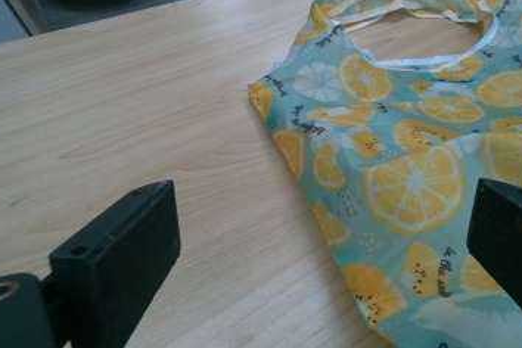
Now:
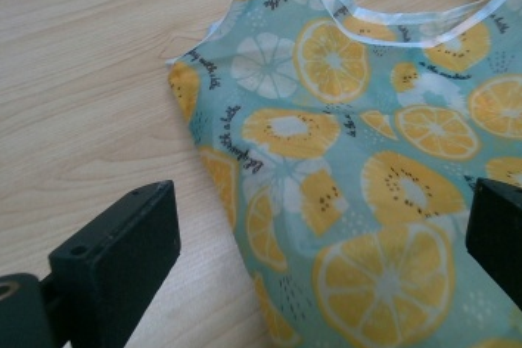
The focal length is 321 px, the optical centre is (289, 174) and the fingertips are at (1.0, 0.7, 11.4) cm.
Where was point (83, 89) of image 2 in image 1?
[165, 124]
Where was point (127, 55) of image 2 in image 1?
[195, 102]
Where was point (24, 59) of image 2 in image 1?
[122, 108]
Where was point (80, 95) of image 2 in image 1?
[163, 128]
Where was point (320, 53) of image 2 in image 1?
[355, 74]
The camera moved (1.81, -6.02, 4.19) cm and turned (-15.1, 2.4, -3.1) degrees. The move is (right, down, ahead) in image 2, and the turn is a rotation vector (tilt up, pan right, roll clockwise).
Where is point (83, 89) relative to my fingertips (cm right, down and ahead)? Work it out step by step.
Match in image 1: (165, 124)
Lens distortion: small
Corrected for the turn = (165, 124) rotated by (15.1, -2.4, 3.1) degrees = (143, 22)
Shift in y = 22 − 89 = -67 px
Pixels from centre = 22 − 174 = -152 px
Depth = (focal length × move down − pixels from centre × move ahead) / shift = (321 × (-6.02) − (-152) × 4.19) / (-67) = (-1932.42 − (-636.88)) / (-67) = -1295.54 / (-67) = 19.3 cm
Right of the camera = (x − centre x) × depth / focal length = (83 − 289) × 19.3 / 321 = -12.4 cm
Down from the camera = (y − centre y) × depth / focal length = (89 − 174) × 19.3 / 321 = -5.1 cm
Offset = (right, down, depth) − fingertips = (-12.4, -5.1, 19.3) − (1.0, 0.7, 11.4) = (-13.4, -5.8, 7.9) cm
Between the fingers? no
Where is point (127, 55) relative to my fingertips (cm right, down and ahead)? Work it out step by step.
Match in image 1: (195, 102)
Lens distortion: small
Corrected for the turn = (195, 102) rotated by (15.1, -2.4, 3.1) degrees = (176, -3)
Shift in y = -3 − 55 = -58 px
Pixels from centre = -3 − 174 = -177 px
Depth = (focal length × move down − pixels from centre × move ahead) / shift = (321 × (-6.02) − (-177) × 4.19) / (-58) = (-1932.42 − (-741.63)) / (-58) = -1190.79 / (-58) = 20.5 cm
Right of the camera = (x − centre x) × depth / focal length = (127 − 289) × 20.5 / 321 = -10.3 cm
Down from the camera = (y − centre y) × depth / focal length = (55 − 174) × 20.5 / 321 = -7.6 cm
Offset = (right, down, depth) − fingertips = (-10.3, -7.6, 20.5) − (1.0, 0.7, 11.4) = (-11.3, -8.3, 9.1) cm
Between the fingers? no
